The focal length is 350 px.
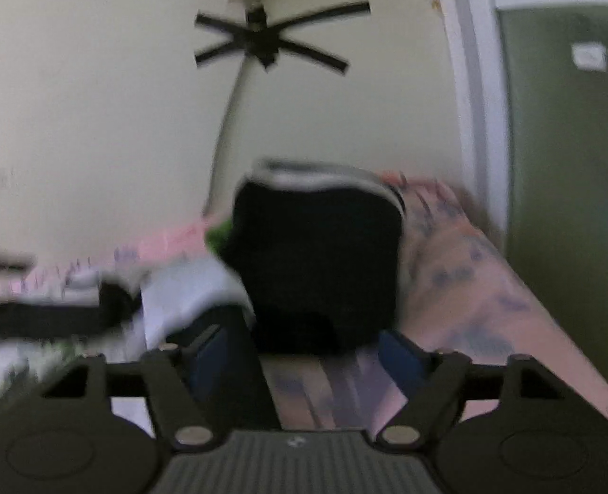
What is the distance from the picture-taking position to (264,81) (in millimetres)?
437

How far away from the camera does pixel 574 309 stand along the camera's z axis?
0.307 m

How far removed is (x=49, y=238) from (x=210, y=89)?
1.316 ft

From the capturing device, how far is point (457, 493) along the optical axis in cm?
4.0

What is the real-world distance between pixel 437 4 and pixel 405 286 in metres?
0.392

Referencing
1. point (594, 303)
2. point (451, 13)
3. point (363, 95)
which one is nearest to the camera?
point (594, 303)

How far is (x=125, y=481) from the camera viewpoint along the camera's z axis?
0.040 meters

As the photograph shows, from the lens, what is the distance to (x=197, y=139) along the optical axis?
47.0 centimetres

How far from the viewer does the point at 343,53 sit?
424 millimetres

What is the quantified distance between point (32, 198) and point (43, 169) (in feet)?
0.218

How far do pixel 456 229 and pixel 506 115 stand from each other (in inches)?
6.21

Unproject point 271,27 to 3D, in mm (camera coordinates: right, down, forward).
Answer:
(-41, -286, 398)

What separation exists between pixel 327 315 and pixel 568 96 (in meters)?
0.292

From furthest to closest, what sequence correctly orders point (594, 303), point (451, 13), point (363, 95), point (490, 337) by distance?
1. point (363, 95)
2. point (451, 13)
3. point (594, 303)
4. point (490, 337)

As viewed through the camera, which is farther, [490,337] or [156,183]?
[156,183]

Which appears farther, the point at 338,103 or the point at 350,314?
the point at 338,103

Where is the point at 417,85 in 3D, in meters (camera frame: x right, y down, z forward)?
(0.160, -0.226, 0.446)

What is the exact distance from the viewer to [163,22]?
384mm

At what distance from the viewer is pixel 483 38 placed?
31.8cm

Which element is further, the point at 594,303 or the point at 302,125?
the point at 302,125

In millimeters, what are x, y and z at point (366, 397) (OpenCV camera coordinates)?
(40, 96, 211)

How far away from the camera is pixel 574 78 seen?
0.704 feet

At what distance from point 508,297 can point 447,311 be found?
0.175ft
